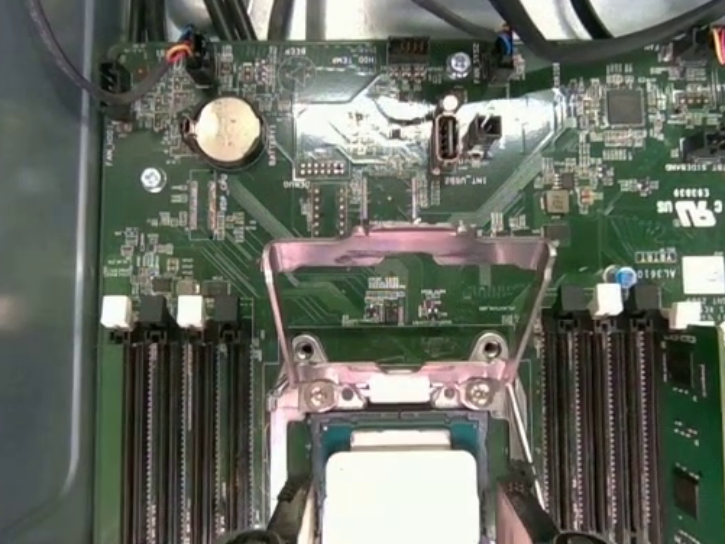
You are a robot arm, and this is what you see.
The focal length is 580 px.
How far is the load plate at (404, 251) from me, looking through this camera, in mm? 172 mm.
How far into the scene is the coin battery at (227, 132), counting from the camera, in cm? 17.3 cm.
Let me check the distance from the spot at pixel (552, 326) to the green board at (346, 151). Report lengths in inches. 3.2 in.
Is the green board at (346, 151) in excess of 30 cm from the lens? No.
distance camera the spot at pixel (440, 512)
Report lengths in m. 0.164 m.
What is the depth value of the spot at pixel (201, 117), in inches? 6.8 in.
